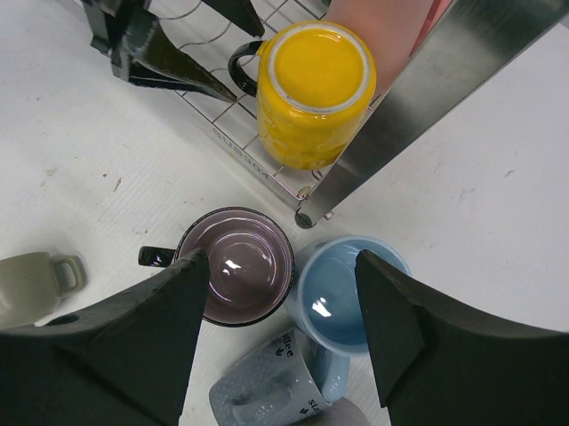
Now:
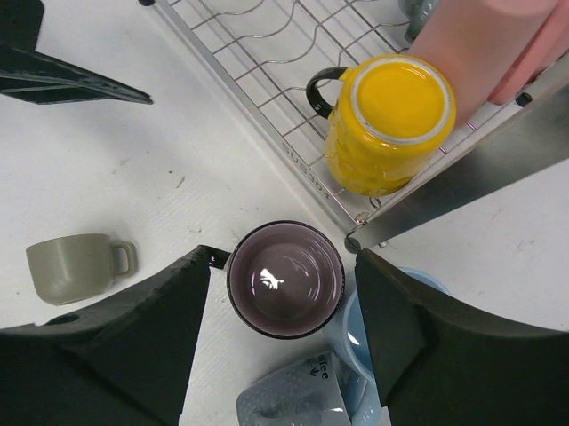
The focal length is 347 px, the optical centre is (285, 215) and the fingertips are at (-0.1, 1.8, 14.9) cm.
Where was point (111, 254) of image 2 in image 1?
[53, 271]
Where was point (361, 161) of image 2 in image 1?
[293, 137]
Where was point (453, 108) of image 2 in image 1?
[373, 68]
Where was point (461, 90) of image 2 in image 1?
[381, 49]
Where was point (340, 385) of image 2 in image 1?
[306, 359]
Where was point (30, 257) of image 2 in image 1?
out of view
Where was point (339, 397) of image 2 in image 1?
[305, 371]
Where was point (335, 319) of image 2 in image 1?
[291, 295]
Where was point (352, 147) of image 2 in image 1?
[281, 125]
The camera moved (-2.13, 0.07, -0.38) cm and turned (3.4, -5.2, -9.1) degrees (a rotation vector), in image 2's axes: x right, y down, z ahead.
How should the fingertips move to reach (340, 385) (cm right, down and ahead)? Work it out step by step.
Same point in image 1: (306, 359)
Lens distortion: small
With the camera's turn undone = (306, 359) rotated by (-3.4, 5.2, 9.1) degrees = (313, 389)
Shift in x = 313 - 340 = -27 px
Pixels from centre = 313 - 285 = 28 px
Depth = (focal length * move right - pixels from centre * move ahead) / shift = (347 * (-2.13) - 28 * (-0.38)) / (-27) = (-739.11 - (-10.64)) / (-27) = -728.47 / (-27) = 27.0 cm
Right of the camera ≈ 4.3 cm
Down from the camera ≈ 13.4 cm
Offset = (right, down, depth) - fingertips = (4.3, 13.4, 27.0) - (-0.1, 1.8, 14.9) = (4.4, 11.6, 12.1) cm
Between the fingers? no
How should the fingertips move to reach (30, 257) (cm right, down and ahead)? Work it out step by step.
Same point in image 1: out of view, so can't triangulate
Depth ≈ 29.2 cm
Right of the camera ≈ -21.8 cm
Down from the camera ≈ 3.6 cm
Offset = (right, down, depth) - fingertips = (-21.8, 3.6, 29.2) - (-0.1, 1.8, 14.9) = (-21.7, 1.8, 14.3) cm
Between the fingers? no
